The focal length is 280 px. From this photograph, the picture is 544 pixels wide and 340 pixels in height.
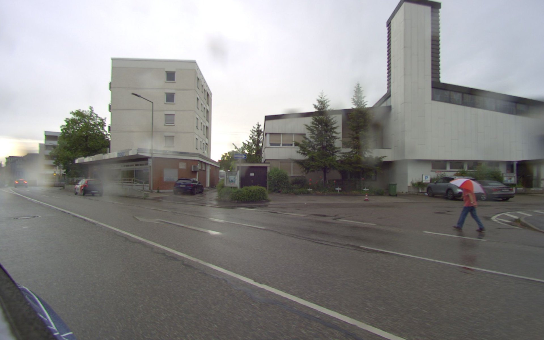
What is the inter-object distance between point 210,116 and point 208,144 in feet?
17.4

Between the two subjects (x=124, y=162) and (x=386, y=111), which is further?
(x=124, y=162)

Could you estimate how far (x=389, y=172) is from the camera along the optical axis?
97.4 feet

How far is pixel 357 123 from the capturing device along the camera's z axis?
81.7ft

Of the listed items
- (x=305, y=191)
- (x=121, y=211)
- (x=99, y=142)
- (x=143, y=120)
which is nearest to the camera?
(x=121, y=211)

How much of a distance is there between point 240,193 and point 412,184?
17.0 m

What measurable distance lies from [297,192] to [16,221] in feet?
57.2

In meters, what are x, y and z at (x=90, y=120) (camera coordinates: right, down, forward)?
(-31.21, -8.31, 49.72)

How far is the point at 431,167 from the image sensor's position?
85.7 feet

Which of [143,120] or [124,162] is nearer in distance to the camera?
[124,162]

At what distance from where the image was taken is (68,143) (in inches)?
1896

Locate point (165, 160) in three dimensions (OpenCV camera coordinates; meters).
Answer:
(-9.91, -0.81, 27.38)

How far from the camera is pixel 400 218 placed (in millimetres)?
11032

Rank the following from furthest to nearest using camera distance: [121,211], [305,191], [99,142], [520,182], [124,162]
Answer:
1. [99,142]
2. [124,162]
3. [520,182]
4. [305,191]
5. [121,211]

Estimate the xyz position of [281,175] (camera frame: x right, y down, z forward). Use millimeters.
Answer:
(1135, 520, 23606)

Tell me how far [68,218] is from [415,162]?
86.1 ft

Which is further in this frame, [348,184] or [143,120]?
[143,120]

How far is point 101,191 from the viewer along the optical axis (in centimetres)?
2478

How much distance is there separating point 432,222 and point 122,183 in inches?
1029

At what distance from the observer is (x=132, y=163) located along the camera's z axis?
29700mm

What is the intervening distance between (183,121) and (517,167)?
118 ft

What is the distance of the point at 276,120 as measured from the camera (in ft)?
90.1

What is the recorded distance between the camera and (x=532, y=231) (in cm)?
868
